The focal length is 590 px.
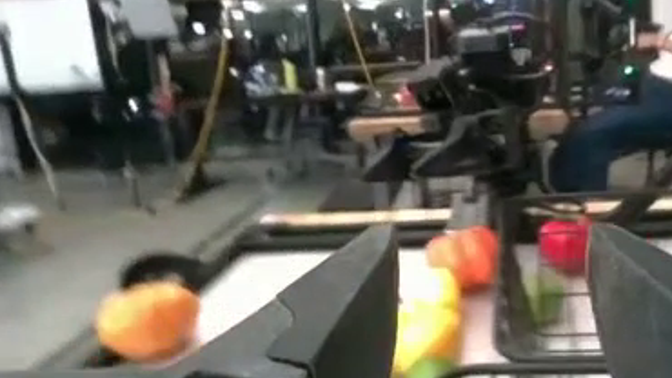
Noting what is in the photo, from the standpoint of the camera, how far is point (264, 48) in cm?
502.6

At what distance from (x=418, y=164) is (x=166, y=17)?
185.35 inches

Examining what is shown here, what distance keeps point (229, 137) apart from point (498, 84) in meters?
4.888

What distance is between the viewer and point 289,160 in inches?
212.91

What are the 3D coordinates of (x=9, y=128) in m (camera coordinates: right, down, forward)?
(-2.666, -0.522, 5.375)

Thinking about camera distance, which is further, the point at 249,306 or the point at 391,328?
the point at 249,306

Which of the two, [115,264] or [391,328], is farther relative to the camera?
[115,264]

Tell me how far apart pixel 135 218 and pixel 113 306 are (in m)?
4.110

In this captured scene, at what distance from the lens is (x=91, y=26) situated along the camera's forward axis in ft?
16.714

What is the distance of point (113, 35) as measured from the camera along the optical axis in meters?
5.027

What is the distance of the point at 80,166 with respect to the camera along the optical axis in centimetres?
538.6

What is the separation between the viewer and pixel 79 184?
5630mm

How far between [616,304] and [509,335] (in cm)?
22.9

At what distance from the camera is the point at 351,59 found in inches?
196.39

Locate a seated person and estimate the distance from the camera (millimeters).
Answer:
(671, 73), 2316 millimeters

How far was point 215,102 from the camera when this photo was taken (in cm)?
484.5

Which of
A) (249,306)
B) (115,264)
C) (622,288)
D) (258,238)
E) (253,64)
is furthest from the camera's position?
(253,64)

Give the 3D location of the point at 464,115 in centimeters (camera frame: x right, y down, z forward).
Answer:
(13.0, -7.5, 58.3)
